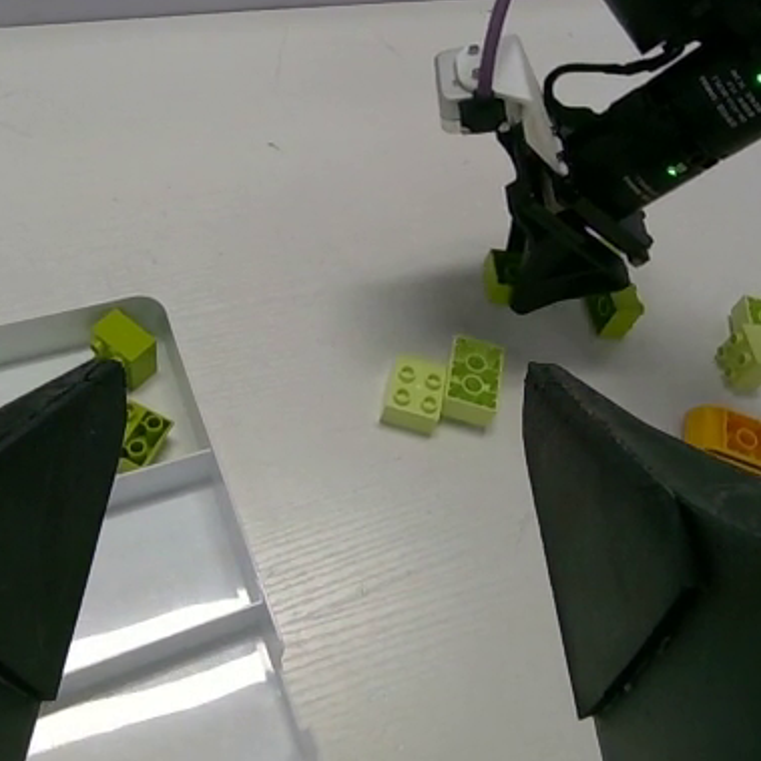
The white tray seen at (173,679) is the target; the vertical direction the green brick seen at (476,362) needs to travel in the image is down.
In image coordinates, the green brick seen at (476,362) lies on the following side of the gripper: right.
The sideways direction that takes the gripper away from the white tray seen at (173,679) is right.
